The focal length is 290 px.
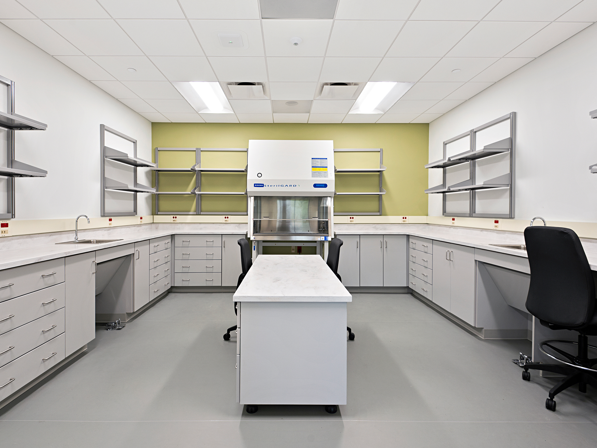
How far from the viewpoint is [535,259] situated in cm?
198

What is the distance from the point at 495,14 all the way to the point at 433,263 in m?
2.51

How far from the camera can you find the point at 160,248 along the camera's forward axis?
389cm

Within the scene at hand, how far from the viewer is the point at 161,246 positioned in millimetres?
3896

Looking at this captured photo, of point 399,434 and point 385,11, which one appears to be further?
point 385,11

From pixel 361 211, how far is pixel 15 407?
15.0 ft

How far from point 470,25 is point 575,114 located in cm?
117

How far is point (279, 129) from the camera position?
5.01m

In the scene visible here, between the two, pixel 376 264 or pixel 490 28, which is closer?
pixel 490 28

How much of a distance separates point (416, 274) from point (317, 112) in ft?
9.15

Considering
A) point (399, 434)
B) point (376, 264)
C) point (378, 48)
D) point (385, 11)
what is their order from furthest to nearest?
1. point (376, 264)
2. point (378, 48)
3. point (385, 11)
4. point (399, 434)

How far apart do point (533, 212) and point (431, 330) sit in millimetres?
1537

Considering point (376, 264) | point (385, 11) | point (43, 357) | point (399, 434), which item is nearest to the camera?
point (399, 434)

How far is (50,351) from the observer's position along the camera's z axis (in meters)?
1.98

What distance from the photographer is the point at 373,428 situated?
5.41ft

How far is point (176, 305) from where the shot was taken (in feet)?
12.5

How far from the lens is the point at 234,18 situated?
91.9 inches

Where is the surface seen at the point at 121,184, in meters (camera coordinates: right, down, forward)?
(-2.36, -0.53, 3.84)

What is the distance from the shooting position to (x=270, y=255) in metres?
2.78

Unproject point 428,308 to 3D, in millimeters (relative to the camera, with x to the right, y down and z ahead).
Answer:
(1667, 1084, 3859)

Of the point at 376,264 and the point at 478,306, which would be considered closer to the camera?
the point at 478,306

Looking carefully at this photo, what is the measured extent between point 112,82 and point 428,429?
4407 mm

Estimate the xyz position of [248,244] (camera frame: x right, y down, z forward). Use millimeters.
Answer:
(-467, 194, 2720)
